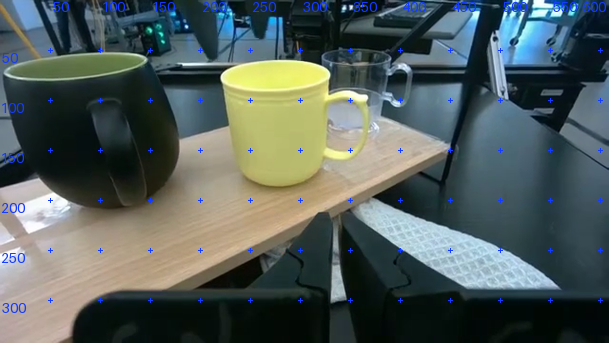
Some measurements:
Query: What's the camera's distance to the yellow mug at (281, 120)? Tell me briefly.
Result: 24.0 centimetres or so.
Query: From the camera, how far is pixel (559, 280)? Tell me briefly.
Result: Depth: 23.6 centimetres.
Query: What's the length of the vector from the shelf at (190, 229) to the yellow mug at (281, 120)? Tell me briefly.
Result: About 10.8 centimetres.
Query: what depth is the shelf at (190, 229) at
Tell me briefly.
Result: Approximately 23.2 centimetres.
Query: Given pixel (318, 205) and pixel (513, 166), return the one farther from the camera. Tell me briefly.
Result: Pixel (513, 166), I'd say.
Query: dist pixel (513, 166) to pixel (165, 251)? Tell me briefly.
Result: About 39.2 centimetres.
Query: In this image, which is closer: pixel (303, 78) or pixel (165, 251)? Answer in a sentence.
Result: Pixel (165, 251) sits closer.
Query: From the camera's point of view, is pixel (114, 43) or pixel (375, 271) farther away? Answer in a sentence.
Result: That would be pixel (114, 43).
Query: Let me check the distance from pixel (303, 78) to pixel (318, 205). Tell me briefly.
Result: Roughly 11.9 centimetres.
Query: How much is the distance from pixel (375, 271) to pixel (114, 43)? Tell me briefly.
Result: Straight line: 516.3 centimetres.
